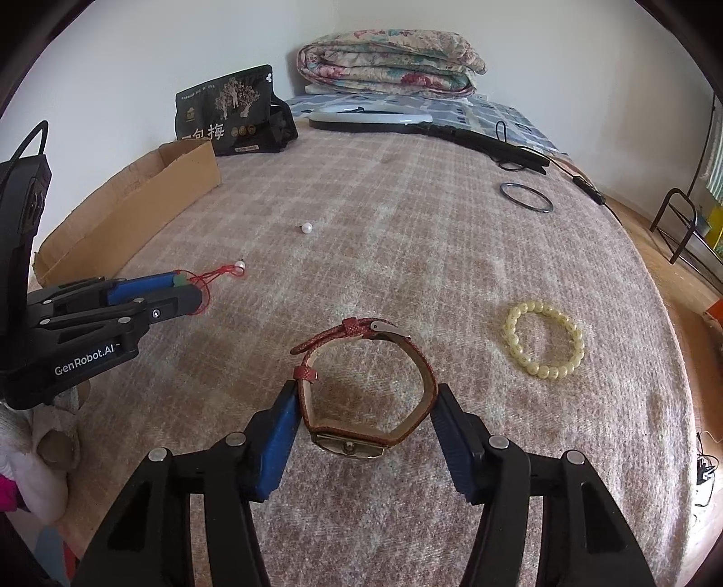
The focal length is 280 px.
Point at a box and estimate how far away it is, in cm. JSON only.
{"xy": [152, 202], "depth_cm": 21.2}
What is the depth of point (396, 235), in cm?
21.4
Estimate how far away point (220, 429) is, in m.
0.12
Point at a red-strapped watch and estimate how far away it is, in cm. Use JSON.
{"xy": [360, 441], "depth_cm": 9.9}
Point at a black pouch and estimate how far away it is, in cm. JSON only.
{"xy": [237, 111], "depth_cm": 32.0}
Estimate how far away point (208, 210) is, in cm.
25.5
